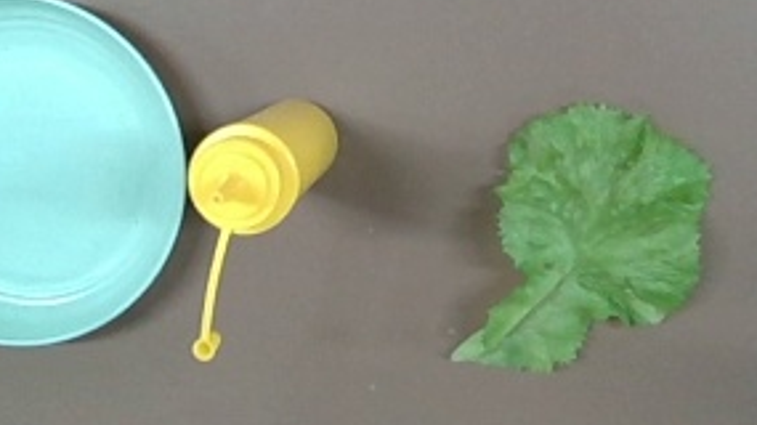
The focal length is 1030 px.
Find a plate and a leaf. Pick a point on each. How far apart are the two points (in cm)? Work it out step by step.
Plate: at (11, 166), depth ≈ 58.3 cm
Leaf: at (604, 192), depth ≈ 55.6 cm
Offset across the image ≈ 33.2 cm
Depth offset = 58.3 - 55.6 = 2.7 cm
Straight-line distance = sqrt(offset across the image^2 + depth offset^2) = sqrt(33.2^2 + 2.7^2) = 33.3 cm
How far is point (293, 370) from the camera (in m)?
0.588
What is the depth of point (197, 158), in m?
0.429
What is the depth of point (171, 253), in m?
0.587
